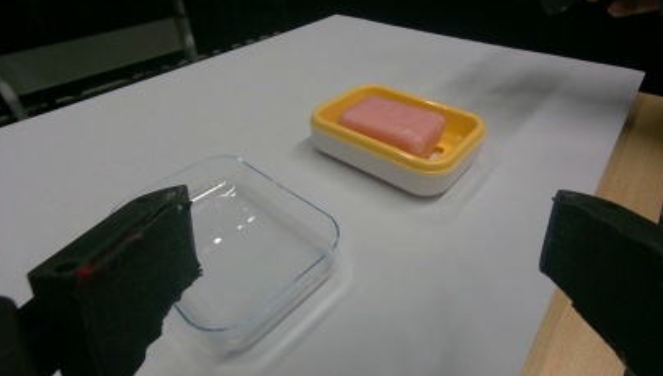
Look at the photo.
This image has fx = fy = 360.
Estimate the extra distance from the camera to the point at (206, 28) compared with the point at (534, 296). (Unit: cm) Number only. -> 194.7
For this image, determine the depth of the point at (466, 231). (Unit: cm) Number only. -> 24.2
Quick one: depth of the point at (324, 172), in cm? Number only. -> 29.8
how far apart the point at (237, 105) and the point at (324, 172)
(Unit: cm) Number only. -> 16.4
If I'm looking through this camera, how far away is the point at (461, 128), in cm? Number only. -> 30.0
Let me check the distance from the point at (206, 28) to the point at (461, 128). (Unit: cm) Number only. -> 223.6
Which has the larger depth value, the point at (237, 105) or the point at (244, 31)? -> point at (244, 31)
